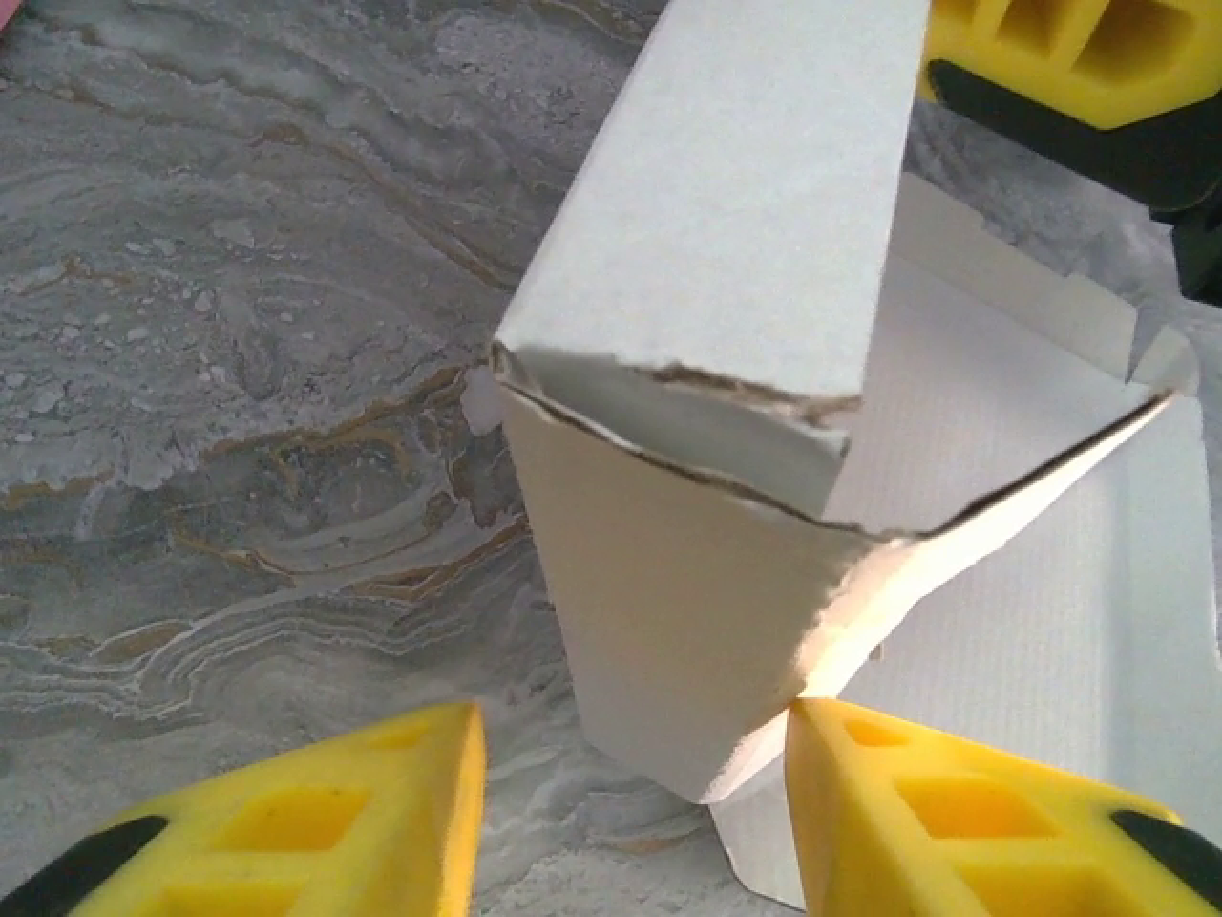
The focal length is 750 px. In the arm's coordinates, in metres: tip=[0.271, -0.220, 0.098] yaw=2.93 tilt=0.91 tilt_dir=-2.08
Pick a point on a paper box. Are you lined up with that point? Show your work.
Paper box: pixel (680, 352)
Spot straight below the gripper: (499, 758)
Error right in the image ≈ -0.015 m (measured parallel to the ground, though from here the point appears right of the landing spot)
Error up in the image ≈ 0.023 m
Image right, in the arm's axes = (cos(yaw), sin(yaw)) = (cos(2.93), sin(2.93)) = (-0.978, 0.210)
Image up, in the arm's axes = (-sin(yaw), cos(yaw)) = (-0.210, -0.978)
Move = error right * image right + error up * image up = -0.015 * (-0.978, 0.210) + 0.023 * (-0.210, -0.978) = (0.010, -0.026) m
Target = tip + move = (0.271, -0.220) + (0.010, -0.026) = (0.281, -0.246) m
Distance to move = sqrt(0.010^2 + (-0.026)^2) = 0.028 m
Lined up (within 0.02 m)? 0.028 >= 0.02, so no
